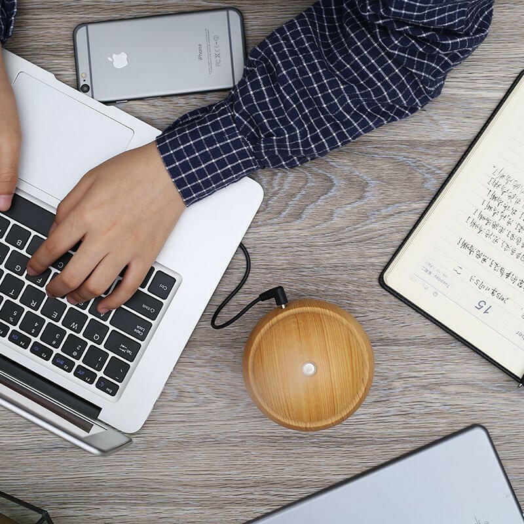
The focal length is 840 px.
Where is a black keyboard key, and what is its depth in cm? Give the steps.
Pixel: (30, 215)
Edges: (11, 204), (50, 226)
Size in the image = √((50 - 11)² + (226 - 204)²) = 45 px
True size ≈ 3.6 cm
Depth = focal length × true size / size in the image = 840 × 3.6 / 45 = 67.2 cm
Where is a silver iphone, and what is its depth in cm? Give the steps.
Pixel: (160, 54)
Edges: (76, 63), (245, 45)
Size in the image = √((245 - 76)² + (63 - 45)²) = 170 px
True size ≈ 14.0 cm
Depth = focal length × true size / size in the image = 840 × 14.0 / 170 = 69.2 cm
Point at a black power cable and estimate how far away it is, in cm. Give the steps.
Pixel: (261, 297)
Edges: (211, 325), (281, 285)
Size in the image = √((281 - 211)² + (325 - 285)²) = 81 px
True size ≈ 6.3 cm
Depth = focal length × true size / size in the image = 840 × 6.3 / 81 = 65.3 cm
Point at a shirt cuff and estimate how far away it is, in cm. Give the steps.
Pixel: (205, 152)
Edges: (179, 191), (231, 114)
Size in the image = √((231 - 179)² + (191 - 114)²) = 93 px
True size ≈ 7.5 cm
Depth = focal length × true size / size in the image = 840 × 7.5 / 93 = 67.7 cm
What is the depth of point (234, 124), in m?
0.68
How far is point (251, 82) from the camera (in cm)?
66.9
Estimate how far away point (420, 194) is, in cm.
69.9
